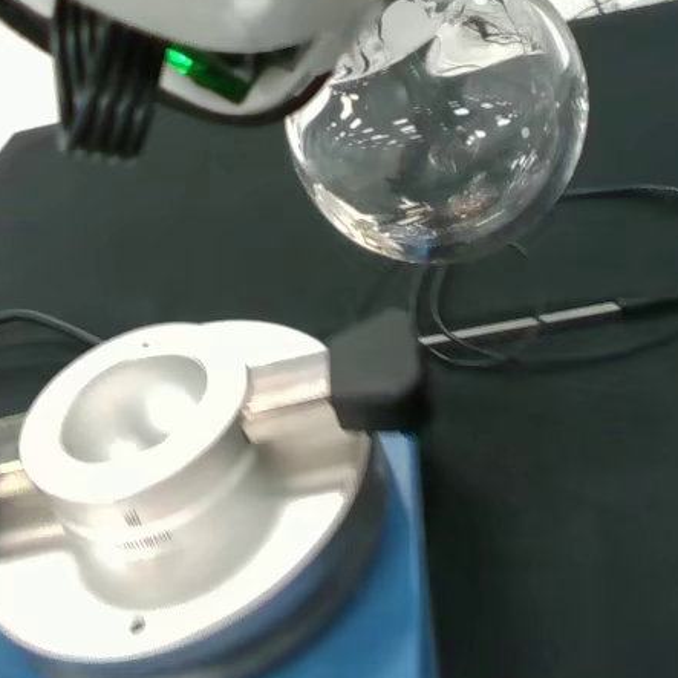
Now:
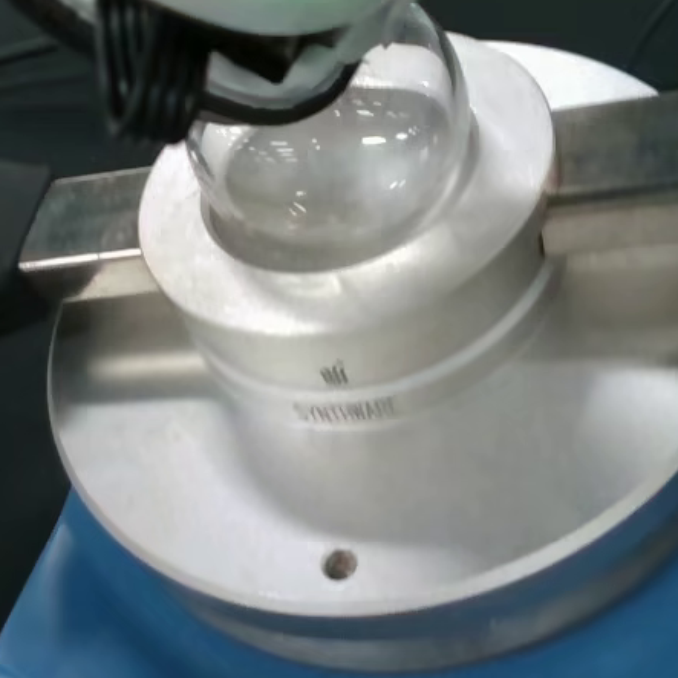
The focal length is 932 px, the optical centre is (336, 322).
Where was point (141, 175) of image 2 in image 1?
[21, 419]
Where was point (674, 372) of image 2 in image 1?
[325, 496]
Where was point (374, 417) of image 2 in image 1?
[159, 544]
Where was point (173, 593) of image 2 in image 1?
[45, 669]
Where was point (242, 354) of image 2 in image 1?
[80, 514]
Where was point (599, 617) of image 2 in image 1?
[301, 652]
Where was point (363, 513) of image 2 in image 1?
[152, 597]
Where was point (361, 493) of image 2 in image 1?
[152, 587]
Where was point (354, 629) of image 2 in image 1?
[148, 664]
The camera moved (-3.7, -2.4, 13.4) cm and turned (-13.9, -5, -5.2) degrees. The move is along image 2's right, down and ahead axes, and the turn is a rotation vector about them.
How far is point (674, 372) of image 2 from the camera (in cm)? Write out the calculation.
Same point in image 1: (325, 496)
Lens distortion: small
Corrected for the turn = (325, 496) rotated by (13.9, 5, 5.2) degrees = (401, 270)
Disparity in x = 401 − 674 = -273 px
Pixels from centre = 401 − 336 = 65 px
Depth = (focal length × move right − pixels from centre × move ahead) ÷ disparity = (932 × (-3.7) − 65 × 13.4) ÷ (-273) = (-3448.4 − 871) ÷ (-273) = -4319.4 ÷ (-273) = 15.8 cm
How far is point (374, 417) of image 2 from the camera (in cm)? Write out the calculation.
Same point in image 1: (159, 544)
Lens distortion: small
Corrected for the turn = (159, 544) rotated by (13.9, 5, 5.2) degrees = (237, 300)
Disparity in x = 237 − 374 = -137 px
Pixels from centre = 237 − 336 = -99 px
Depth = (focal length × move right − pixels from centre × move ahead) ÷ disparity = (932 × (-3.7) − (-99) × 13.4) ÷ (-137) = (-3448.4 − (-1326.6)) ÷ (-137) = -2121.8 ÷ (-137) = 15.5 cm
